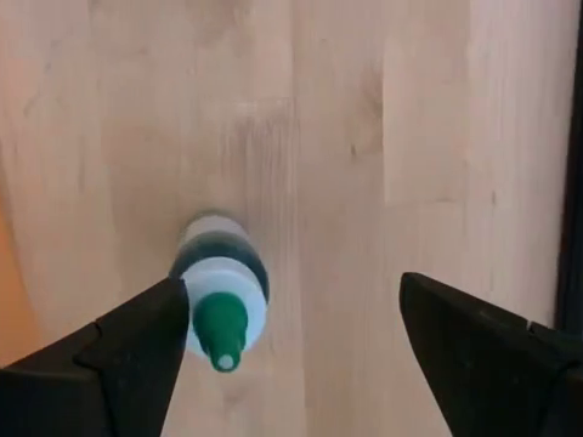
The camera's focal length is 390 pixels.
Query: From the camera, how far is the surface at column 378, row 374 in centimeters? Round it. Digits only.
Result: 23
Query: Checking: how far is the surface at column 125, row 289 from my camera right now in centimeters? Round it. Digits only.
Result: 19
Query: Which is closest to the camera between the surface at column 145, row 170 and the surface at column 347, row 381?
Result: surface at column 145, row 170
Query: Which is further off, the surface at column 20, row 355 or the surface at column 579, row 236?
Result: surface at column 579, row 236
